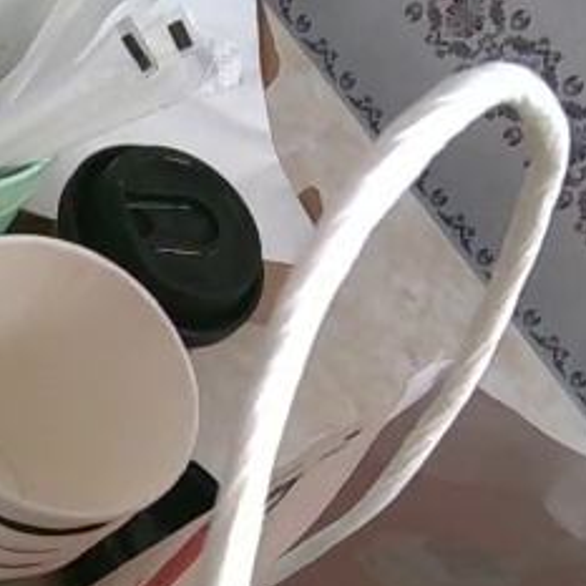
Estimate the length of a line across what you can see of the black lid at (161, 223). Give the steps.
Actual size ~ 8.8 cm
Opposite edges: (86, 158), (257, 306)
Size in pixels = sqrt((257 - 86)**2 + (306 - 158)**2) = 226 px
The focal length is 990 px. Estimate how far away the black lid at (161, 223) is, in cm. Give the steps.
Distance = focal length * actual size / size in pixels = 990 * 8.8 / 226 = 38.5 cm
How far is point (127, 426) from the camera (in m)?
0.31
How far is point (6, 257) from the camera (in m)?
0.29
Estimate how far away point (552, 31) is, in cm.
68.2
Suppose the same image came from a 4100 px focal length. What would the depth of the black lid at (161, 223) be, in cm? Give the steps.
Distance = focal length * actual size / size in pixels = 4100 * 8.8 / 226 = 159.6 cm
